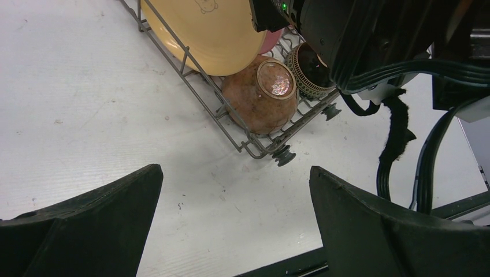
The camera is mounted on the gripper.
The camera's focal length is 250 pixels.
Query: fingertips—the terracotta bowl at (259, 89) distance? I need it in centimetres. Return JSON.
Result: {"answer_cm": 22.7}
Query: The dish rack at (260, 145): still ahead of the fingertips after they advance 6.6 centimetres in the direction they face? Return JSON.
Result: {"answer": true}
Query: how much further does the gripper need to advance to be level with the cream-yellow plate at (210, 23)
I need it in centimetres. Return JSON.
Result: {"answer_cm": 25.3}
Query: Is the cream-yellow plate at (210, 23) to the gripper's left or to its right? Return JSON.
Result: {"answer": "left"}
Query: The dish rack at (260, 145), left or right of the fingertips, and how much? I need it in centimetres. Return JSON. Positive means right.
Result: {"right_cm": 2.7}
